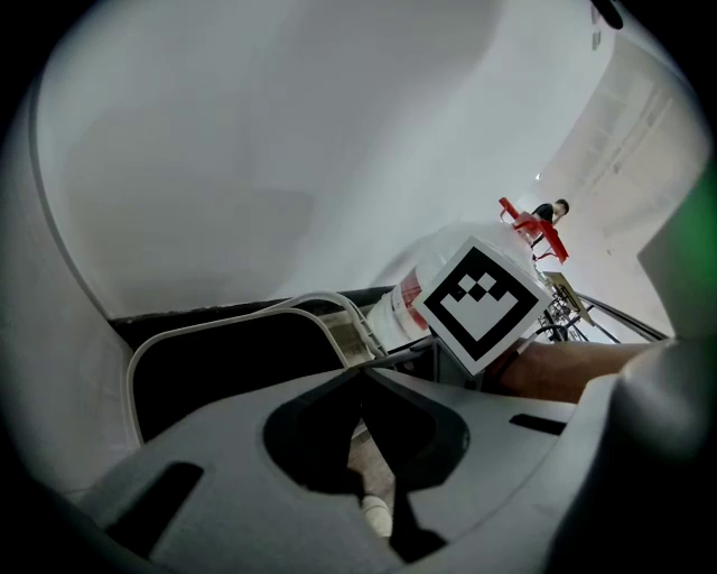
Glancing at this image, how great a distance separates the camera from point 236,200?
0.159m

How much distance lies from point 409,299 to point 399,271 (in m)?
0.168

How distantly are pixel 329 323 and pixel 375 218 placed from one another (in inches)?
13.12

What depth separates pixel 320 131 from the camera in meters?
0.144

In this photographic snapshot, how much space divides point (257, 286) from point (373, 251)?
0.254 m

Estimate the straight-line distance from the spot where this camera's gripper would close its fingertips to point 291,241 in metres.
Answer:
0.218

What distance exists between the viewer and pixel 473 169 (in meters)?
0.296

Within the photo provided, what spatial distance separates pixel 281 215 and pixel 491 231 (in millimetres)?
386

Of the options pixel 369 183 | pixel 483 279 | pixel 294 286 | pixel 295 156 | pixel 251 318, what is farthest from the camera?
pixel 294 286

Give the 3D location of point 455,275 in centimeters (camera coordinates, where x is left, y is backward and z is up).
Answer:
(-6.7, -10.6, 0.8)

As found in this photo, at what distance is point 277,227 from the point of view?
21.7 cm

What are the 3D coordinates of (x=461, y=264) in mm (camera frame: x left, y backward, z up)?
(-71, -105, 15)

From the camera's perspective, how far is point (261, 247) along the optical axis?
22.9cm

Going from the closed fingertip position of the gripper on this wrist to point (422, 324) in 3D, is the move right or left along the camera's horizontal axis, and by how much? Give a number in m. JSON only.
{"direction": "right", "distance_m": 0.136}

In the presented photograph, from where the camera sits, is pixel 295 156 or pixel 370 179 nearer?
pixel 295 156

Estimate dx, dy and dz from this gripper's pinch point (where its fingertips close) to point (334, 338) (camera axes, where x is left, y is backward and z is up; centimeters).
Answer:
(7.6, -36.5, -9.7)

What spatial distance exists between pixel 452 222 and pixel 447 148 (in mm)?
247

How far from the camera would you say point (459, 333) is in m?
0.099

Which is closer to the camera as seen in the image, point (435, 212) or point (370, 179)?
point (370, 179)

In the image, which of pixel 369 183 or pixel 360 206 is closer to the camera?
pixel 369 183

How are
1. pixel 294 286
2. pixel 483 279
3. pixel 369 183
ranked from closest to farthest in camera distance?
pixel 483 279
pixel 369 183
pixel 294 286

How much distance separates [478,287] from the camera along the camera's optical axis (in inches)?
3.83

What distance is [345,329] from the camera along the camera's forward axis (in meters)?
0.515

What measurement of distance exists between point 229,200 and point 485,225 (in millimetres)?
453

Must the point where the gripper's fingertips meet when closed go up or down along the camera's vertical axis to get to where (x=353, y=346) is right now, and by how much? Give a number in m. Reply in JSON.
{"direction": "down", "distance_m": 0.128}

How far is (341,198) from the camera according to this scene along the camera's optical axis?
0.232 m

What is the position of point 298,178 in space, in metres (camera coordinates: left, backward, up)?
(0.072, -0.179, 0.130)
